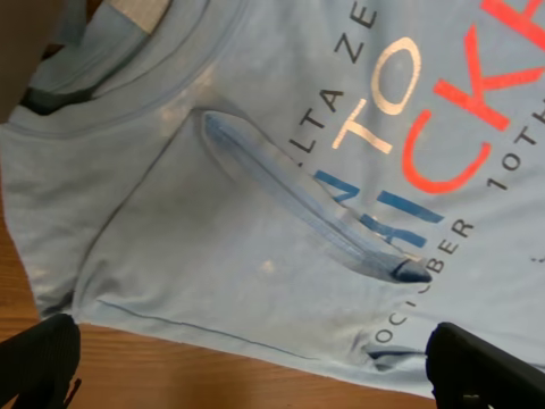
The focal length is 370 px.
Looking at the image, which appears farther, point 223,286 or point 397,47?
point 223,286

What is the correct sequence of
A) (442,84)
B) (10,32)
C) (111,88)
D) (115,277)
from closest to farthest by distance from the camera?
(10,32), (111,88), (442,84), (115,277)

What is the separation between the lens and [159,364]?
0.283 metres

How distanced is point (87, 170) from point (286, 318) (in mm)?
173

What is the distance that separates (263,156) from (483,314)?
0.744ft

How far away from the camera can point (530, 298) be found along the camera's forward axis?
303mm

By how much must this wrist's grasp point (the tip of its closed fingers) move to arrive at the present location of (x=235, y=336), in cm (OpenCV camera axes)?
(-2.3, 6.6, 18.2)

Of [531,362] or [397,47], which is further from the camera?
[531,362]

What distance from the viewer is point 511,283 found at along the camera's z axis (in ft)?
0.962

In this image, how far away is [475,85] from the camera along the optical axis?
221 mm

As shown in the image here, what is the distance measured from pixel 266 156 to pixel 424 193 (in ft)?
0.357

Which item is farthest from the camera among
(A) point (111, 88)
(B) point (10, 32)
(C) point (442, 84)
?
(C) point (442, 84)

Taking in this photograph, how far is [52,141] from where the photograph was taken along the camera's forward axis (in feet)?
0.657

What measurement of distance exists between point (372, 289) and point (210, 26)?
0.683 ft

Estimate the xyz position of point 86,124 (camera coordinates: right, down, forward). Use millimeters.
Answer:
(-103, -44, 199)

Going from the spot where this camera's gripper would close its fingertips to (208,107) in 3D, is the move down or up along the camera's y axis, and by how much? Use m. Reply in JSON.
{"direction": "up", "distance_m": 0.088}

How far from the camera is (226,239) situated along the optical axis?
244mm

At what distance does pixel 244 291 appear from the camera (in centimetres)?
26.2

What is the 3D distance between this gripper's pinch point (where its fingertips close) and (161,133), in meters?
0.147

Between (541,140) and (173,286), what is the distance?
259 millimetres

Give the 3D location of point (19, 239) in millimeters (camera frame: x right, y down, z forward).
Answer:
(-159, 22, 223)

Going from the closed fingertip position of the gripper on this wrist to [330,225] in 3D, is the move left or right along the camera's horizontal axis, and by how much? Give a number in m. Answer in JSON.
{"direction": "right", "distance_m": 0.044}

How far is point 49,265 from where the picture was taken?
0.233 metres

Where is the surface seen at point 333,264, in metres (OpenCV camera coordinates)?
(0.043, 0.042, 0.264)

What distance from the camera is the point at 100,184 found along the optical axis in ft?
0.706

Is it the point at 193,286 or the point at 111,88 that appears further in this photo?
the point at 193,286

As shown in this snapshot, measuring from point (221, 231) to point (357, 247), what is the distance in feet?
0.310
